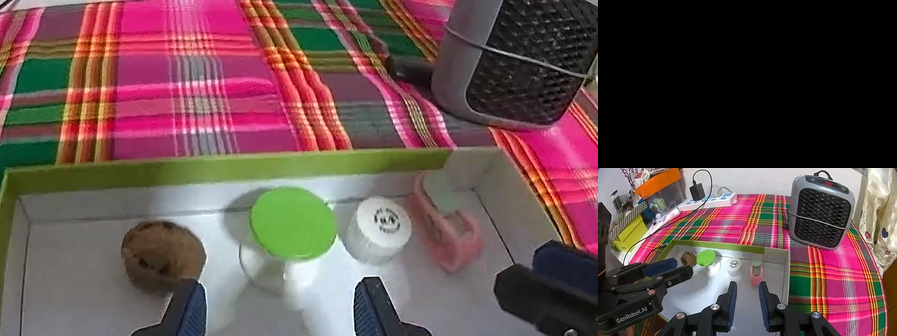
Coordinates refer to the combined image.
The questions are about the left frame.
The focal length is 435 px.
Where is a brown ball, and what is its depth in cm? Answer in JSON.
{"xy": [162, 257], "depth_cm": 15.0}
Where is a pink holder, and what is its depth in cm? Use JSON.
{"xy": [448, 229], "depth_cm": 18.8}
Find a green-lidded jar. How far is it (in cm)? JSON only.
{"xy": [289, 236], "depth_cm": 15.8}
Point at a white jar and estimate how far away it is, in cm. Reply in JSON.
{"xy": [377, 229], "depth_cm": 18.3}
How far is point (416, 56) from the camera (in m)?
0.332
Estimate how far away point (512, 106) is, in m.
0.256
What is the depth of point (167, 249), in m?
0.152
